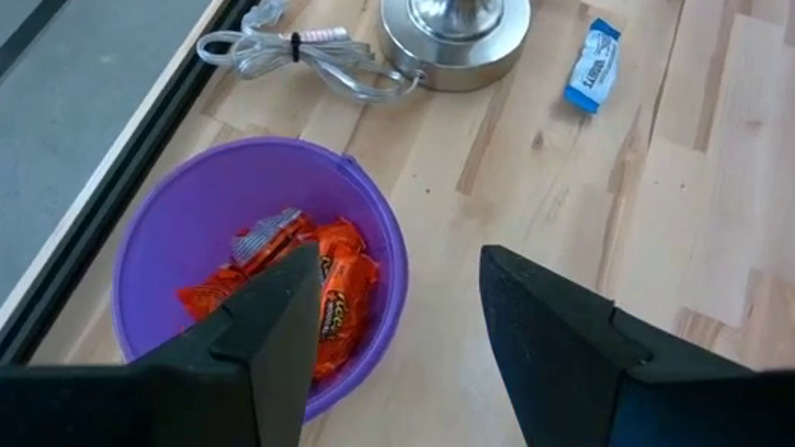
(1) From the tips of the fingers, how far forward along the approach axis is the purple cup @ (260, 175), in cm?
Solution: ~18.5 centimetres.
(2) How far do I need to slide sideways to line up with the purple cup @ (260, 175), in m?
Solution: Left by 0.070 metres.
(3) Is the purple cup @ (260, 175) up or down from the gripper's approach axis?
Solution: Down.
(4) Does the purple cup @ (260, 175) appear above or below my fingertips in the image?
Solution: Above.
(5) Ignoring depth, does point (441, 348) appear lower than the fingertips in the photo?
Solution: Yes.
